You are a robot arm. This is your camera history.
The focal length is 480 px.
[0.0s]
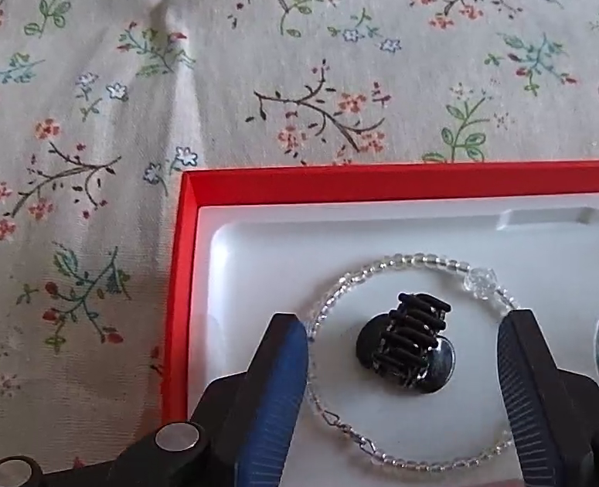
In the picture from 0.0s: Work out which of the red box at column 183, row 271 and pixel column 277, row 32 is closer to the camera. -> The red box at column 183, row 271
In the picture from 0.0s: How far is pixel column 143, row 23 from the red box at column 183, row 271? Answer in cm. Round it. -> 16 cm
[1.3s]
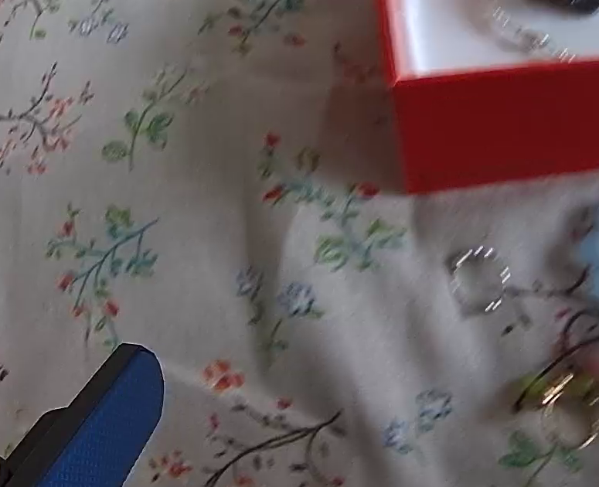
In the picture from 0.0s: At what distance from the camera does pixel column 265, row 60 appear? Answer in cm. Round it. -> 24 cm
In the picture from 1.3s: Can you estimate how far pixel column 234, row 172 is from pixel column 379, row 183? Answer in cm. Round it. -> 5 cm
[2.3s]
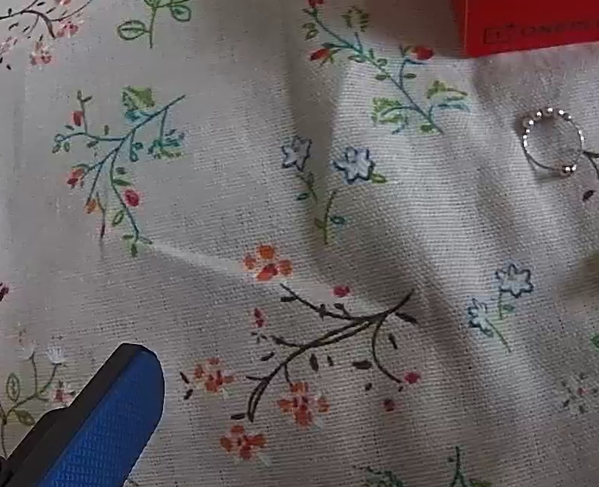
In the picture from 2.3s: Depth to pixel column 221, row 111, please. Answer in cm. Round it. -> 15 cm
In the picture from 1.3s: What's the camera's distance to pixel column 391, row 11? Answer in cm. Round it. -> 13 cm
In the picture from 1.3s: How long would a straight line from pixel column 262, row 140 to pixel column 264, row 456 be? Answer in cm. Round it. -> 10 cm
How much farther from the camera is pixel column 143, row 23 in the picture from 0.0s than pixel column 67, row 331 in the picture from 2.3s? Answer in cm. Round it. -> 10 cm
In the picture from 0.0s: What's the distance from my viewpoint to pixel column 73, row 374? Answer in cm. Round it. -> 17 cm
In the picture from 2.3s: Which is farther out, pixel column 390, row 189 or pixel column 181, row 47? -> Pixel column 181, row 47
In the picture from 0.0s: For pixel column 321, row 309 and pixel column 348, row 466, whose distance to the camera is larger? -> Pixel column 321, row 309
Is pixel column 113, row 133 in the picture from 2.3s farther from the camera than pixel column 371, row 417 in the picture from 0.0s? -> Yes
